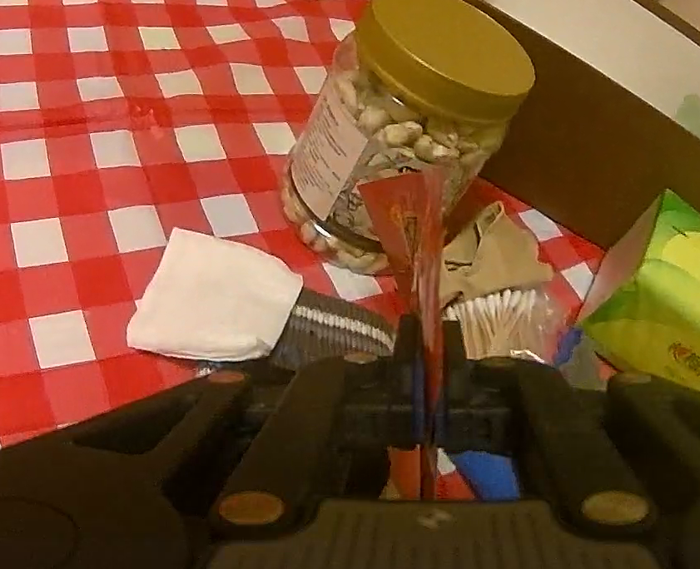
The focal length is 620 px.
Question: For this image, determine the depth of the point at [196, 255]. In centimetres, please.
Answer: 30.9 centimetres

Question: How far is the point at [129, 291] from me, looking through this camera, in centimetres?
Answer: 29.5 centimetres

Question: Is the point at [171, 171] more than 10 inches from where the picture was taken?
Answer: yes

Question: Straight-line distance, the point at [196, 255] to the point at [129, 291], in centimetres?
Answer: 3.9 centimetres

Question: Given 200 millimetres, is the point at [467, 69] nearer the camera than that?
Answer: no

